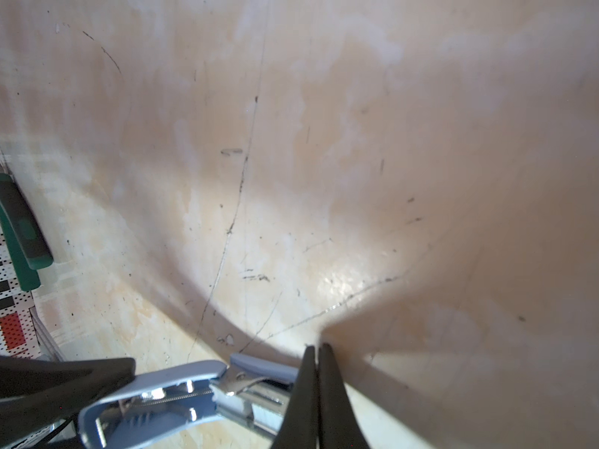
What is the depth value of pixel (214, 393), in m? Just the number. 0.121
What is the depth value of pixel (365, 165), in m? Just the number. 0.073
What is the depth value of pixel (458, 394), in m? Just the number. 0.071
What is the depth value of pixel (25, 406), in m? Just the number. 0.100
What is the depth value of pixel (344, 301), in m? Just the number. 0.088
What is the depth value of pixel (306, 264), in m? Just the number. 0.094
